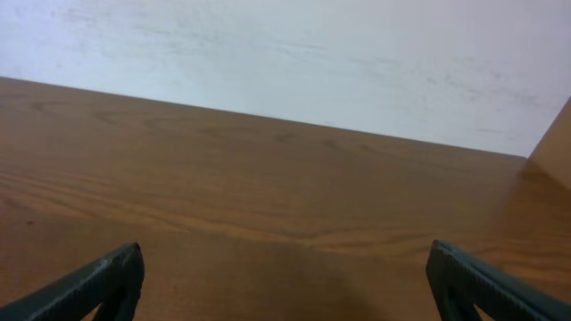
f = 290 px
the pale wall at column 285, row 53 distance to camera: 53.6 centimeters.
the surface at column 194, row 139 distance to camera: 48.4 centimeters.
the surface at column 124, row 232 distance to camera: 30.0 centimeters.
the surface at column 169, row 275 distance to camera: 26.7 centimeters.
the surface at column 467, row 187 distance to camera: 47.7 centimeters.
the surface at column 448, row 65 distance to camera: 52.7 centimeters.
